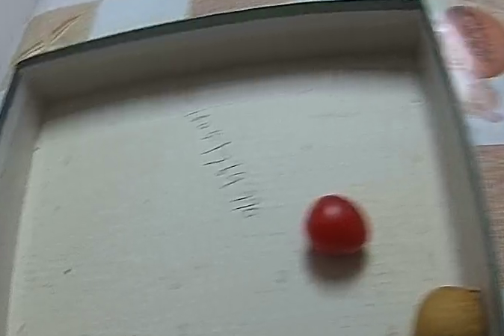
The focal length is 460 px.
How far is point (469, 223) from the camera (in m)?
0.161
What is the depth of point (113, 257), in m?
0.191
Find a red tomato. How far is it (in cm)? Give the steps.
Pixel: (336, 227)
Edges: (306, 225), (367, 225)
Apparent span = 367 - 306 = 61 px
Real span: about 2.2 cm
Distance from the camera = focal length * real span / apparent span = 460 * 2.2 / 61 = 16.6 cm
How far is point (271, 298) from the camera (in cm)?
17.6
